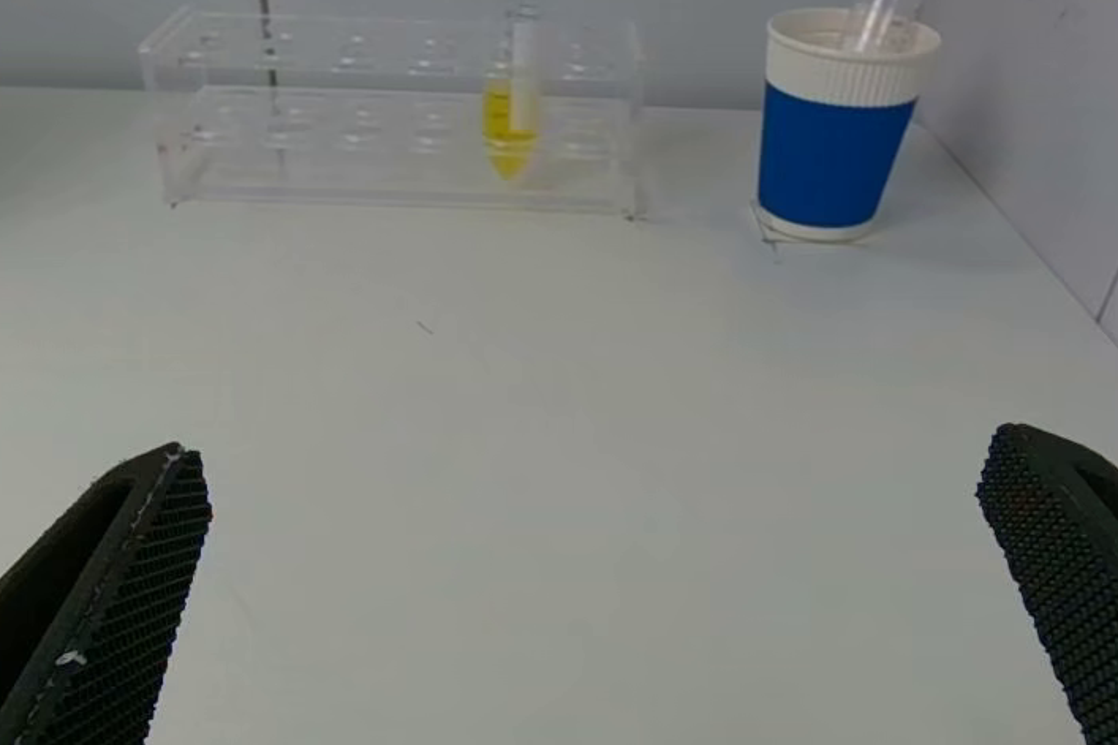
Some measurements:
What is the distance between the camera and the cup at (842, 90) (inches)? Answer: Around 17.7 inches
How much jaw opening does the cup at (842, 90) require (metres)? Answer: Around 0.064 metres
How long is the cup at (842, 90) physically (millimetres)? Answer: Around 108 millimetres
